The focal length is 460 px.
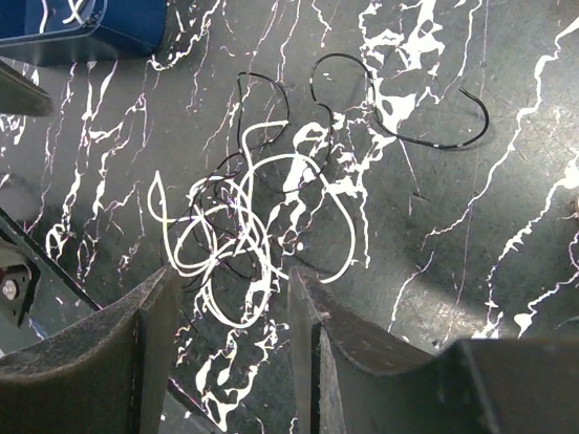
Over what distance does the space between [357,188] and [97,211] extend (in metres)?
0.23

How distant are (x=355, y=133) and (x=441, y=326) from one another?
114mm

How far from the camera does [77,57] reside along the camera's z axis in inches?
14.35

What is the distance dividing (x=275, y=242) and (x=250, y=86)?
103mm

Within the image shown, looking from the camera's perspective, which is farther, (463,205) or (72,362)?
(463,205)

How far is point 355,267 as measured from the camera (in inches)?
10.39

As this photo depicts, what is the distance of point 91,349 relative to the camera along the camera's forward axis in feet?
0.25

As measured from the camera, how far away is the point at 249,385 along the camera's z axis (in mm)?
301

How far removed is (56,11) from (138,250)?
232 millimetres

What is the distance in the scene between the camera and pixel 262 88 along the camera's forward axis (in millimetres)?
291

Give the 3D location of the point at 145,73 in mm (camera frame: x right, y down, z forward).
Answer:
(-111, -110, 342)

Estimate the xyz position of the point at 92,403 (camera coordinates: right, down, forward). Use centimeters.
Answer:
(-3.0, 2.8, 6.6)

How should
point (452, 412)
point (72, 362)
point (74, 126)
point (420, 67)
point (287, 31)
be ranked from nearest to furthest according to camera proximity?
point (452, 412)
point (72, 362)
point (420, 67)
point (287, 31)
point (74, 126)

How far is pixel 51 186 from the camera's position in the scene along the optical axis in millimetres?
404

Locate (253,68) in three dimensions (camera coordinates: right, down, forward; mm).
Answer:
(-24, -96, 294)

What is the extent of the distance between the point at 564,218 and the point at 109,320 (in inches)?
8.03

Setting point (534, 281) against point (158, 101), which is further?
point (158, 101)

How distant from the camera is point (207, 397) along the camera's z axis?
12.57 inches

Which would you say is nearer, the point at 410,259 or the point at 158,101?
the point at 410,259

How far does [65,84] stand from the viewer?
391 millimetres

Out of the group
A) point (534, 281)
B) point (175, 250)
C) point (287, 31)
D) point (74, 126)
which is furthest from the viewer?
point (74, 126)

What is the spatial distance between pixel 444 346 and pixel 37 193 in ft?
1.24

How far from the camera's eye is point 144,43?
323 mm
